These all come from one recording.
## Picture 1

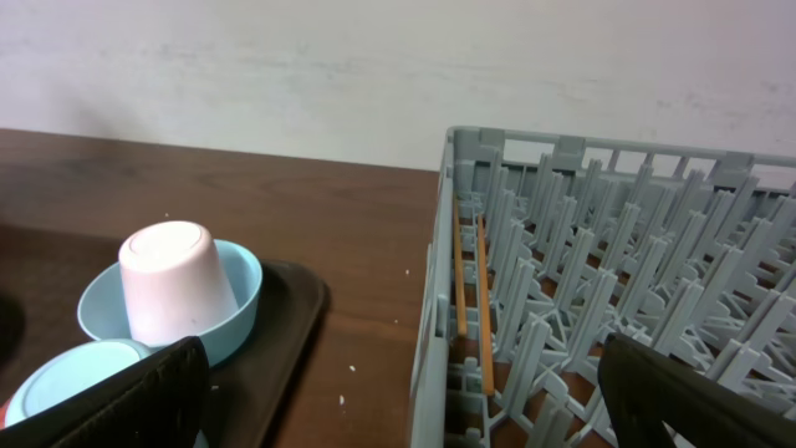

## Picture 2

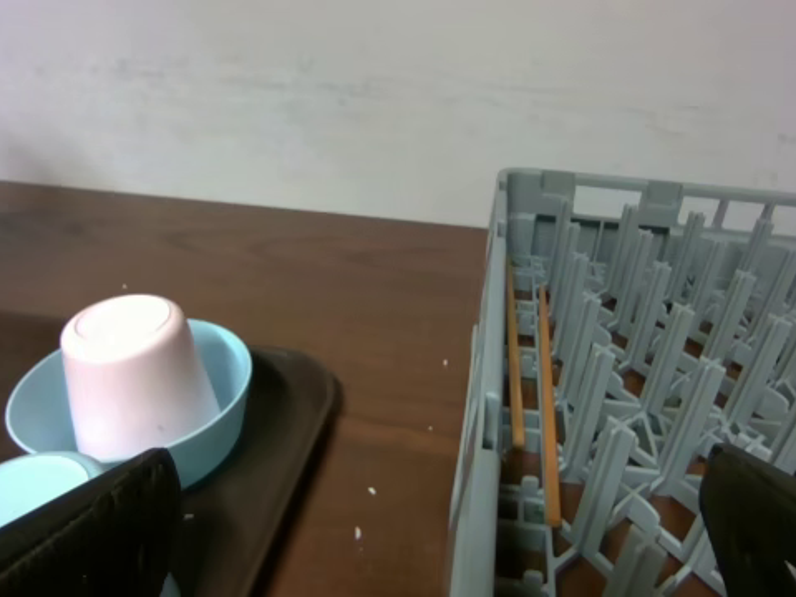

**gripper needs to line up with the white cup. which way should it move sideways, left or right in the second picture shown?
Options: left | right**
left

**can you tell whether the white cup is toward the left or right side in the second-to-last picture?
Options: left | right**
left

